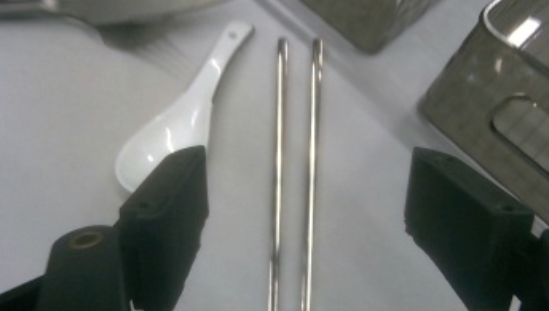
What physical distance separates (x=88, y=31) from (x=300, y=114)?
0.155 metres

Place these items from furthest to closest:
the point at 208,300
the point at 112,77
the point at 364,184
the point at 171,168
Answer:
the point at 112,77 > the point at 364,184 > the point at 208,300 > the point at 171,168

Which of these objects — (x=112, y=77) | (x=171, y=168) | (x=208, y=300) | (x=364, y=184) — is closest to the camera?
(x=171, y=168)

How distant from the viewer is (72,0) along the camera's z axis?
0.221m

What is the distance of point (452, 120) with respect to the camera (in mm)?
194

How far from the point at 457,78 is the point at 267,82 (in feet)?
0.355

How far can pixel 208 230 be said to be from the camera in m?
0.187

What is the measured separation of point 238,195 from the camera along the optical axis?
0.638ft

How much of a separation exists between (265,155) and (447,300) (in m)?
0.122

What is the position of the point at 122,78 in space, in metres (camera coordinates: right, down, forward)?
(-0.097, -0.049, 0.219)

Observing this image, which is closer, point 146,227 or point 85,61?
point 146,227

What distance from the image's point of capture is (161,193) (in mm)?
75

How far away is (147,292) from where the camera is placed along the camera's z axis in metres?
0.070

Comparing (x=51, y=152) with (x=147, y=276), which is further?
(x=51, y=152)

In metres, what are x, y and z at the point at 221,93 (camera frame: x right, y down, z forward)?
(-0.033, -0.039, 0.217)

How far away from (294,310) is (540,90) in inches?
5.87

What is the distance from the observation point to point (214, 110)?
21.3 cm

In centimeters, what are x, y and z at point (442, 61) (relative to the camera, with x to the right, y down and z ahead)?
(11.3, -6.3, 23.0)

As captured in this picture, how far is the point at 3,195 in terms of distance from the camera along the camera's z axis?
19.1 centimetres

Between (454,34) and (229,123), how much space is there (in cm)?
16.9

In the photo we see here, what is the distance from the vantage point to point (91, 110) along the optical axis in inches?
8.28

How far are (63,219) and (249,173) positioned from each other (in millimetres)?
103

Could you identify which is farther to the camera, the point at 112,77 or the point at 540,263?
the point at 112,77
